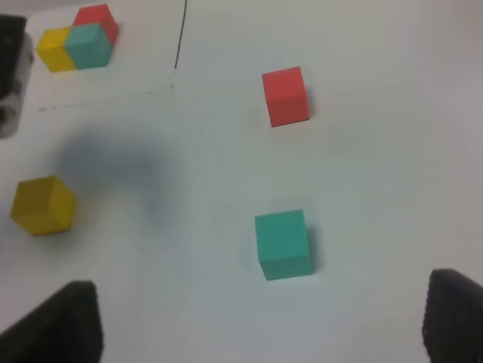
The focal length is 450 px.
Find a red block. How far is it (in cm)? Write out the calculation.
Location: (284, 94)
Opposite edges: (280, 69), (291, 123)
Apparent size = √((291 − 280)² + (123 − 69)²) = 55 px
True size ≈ 5.6 cm
Distance = focal length × true size ÷ apparent size = 450 × 5.6 ÷ 55 = 45.8 cm
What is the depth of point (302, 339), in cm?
33.5
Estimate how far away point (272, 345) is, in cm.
33.6
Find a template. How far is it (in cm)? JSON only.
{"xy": [75, 41], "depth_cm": 56.9}
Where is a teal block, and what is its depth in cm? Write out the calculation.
Location: (283, 243)
Opposite edges: (278, 212), (288, 277)
Apparent size = √((288 − 278)² + (277 − 212)²) = 66 px
True size ≈ 5.2 cm
Distance = focal length × true size ÷ apparent size = 450 × 5.2 ÷ 66 = 35.5 cm
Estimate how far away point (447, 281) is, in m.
0.107
